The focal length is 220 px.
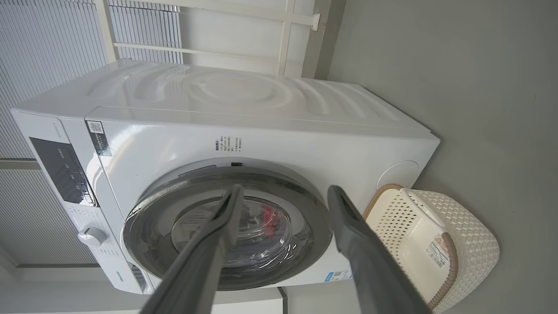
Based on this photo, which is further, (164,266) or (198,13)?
(198,13)

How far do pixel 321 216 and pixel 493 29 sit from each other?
0.492 m

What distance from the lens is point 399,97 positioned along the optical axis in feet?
2.044

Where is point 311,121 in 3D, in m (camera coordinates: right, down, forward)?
(0.070, -0.073, 0.447)

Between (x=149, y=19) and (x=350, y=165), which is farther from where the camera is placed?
(x=149, y=19)

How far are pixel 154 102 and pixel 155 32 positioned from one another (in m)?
0.885

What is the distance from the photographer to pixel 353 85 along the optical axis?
2.620 feet

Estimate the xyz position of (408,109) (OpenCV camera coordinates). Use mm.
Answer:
(362, -130, 585)

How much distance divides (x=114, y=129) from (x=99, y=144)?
0.044m

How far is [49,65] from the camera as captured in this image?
3.390 ft

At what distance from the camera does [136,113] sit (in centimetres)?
36.9

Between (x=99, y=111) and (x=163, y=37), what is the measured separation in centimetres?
90.6

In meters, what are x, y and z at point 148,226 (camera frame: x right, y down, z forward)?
(-0.266, 0.142, 0.433)

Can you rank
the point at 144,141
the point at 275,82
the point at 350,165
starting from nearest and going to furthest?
the point at 144,141, the point at 350,165, the point at 275,82

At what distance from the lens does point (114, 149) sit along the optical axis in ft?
1.217

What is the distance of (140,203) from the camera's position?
15.55 inches

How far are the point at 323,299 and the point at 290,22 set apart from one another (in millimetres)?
1423

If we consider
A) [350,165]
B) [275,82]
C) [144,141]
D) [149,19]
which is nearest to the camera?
[144,141]

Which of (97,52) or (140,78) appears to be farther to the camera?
(97,52)

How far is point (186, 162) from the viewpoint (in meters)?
0.406

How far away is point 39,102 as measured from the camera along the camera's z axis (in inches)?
13.84

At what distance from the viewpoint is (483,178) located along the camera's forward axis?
0.398 metres

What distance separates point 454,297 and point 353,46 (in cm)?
87.6
